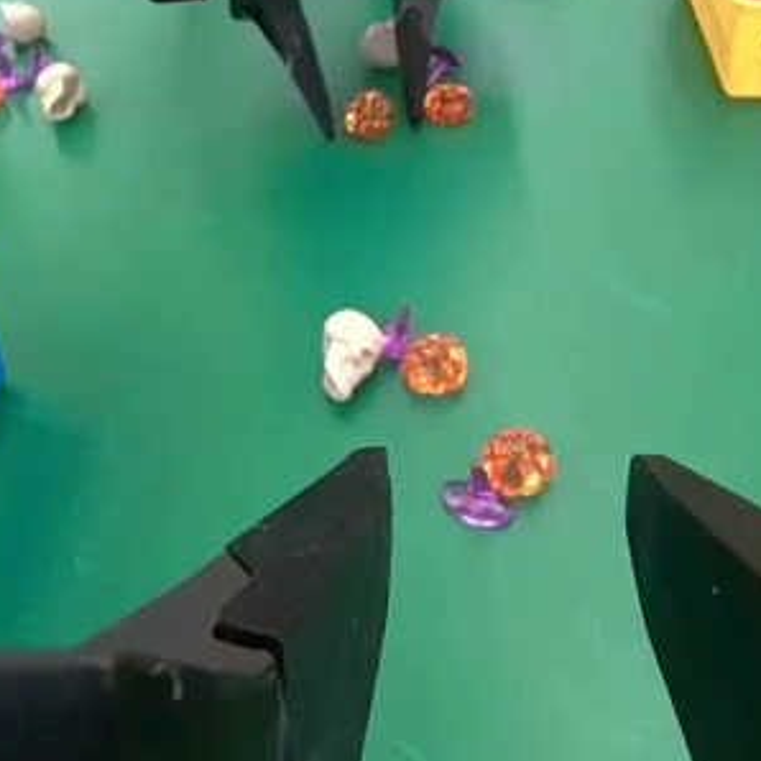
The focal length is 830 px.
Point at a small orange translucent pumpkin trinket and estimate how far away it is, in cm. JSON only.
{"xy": [435, 356], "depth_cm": 29.8}
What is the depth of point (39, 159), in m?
0.39
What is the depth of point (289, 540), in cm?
7.8
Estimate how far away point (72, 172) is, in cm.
37.9
